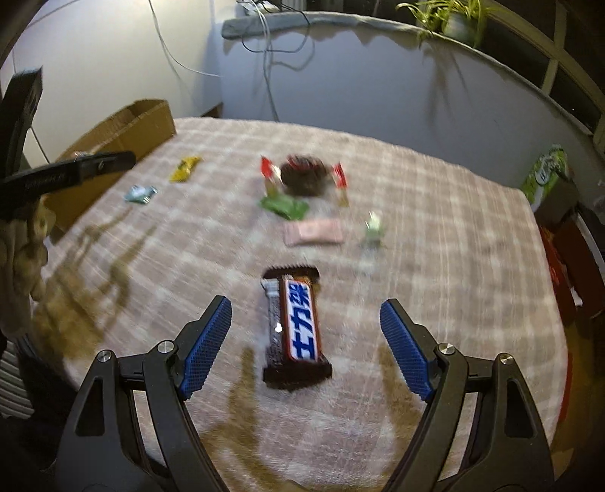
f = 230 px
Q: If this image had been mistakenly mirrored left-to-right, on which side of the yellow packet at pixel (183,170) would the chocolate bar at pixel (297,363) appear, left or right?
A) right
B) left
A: B
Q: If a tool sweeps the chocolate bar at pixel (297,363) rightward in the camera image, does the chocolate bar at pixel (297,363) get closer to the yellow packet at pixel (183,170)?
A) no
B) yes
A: A
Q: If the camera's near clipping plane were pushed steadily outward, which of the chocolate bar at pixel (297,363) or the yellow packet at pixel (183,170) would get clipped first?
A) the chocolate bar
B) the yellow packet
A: A
